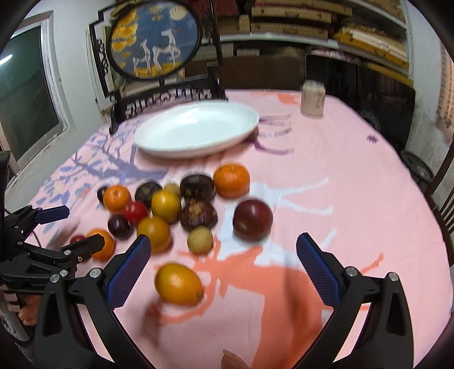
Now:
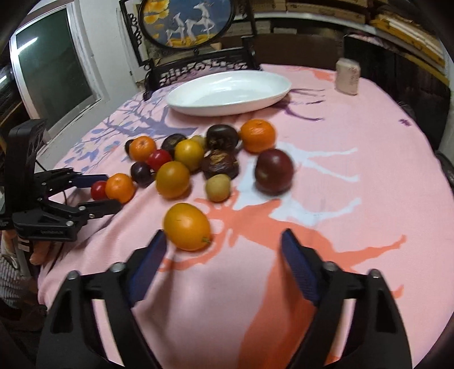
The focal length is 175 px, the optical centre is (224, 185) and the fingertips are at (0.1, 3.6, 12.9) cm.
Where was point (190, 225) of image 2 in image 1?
[182, 286]
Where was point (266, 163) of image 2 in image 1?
[244, 215]
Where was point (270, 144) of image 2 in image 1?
[245, 189]
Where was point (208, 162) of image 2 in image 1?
[187, 215]
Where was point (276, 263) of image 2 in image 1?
[268, 305]
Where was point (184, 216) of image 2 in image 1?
[175, 278]
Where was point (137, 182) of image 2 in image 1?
[116, 235]
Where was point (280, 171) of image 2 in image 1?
[259, 221]
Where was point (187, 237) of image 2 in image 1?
[181, 294]
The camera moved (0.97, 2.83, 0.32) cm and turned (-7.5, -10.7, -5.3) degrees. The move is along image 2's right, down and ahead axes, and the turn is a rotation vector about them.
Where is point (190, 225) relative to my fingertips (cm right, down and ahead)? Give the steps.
In image 1: (182, 286)
Lens distortion: too large to triangulate
Estimated depth ~ 12.1 cm
Right of the camera ~ -2.5 cm
Down from the camera ~ 2.9 cm
From the fingertips = (right, down, depth) - fingertips = (-2.5, 2.9, 12.1) - (0.1, 3.6, 12.9) = (-2.6, -0.7, -0.8) cm
Is that point where the fingertips would close? maybe
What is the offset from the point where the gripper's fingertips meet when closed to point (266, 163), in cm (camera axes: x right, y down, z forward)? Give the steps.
In image 1: (244, 215)
Lens distortion: small
Corrected for the turn = (244, 215) rotated by (7.5, 10.7, 5.3) degrees = (276, 196)
Shift in y = 196 - 163 = 33 px
Pixels from centre = 196 - 185 = 11 px
Depth = (focal length * move down - pixels from centre * move ahead) / shift = (175 * 2.83 - 11 * 0.32) / 33 = (495.25 - 3.52) / 33 = 491.73 / 33 = 14.9 cm
Right of the camera = (x - centre x) * depth / focal length = (266 - 224) * 14.9 / 175 = 3.6 cm
Down from the camera = (y - centre y) * depth / focal length = (163 - 185) * 14.9 / 175 = -1.9 cm
From the fingertips = (right, down, depth) - fingertips = (3.6, -1.9, 14.9) - (0.1, 3.6, 12.9) = (3.5, -5.5, 2.0) cm
Is that point where the fingertips would close? no
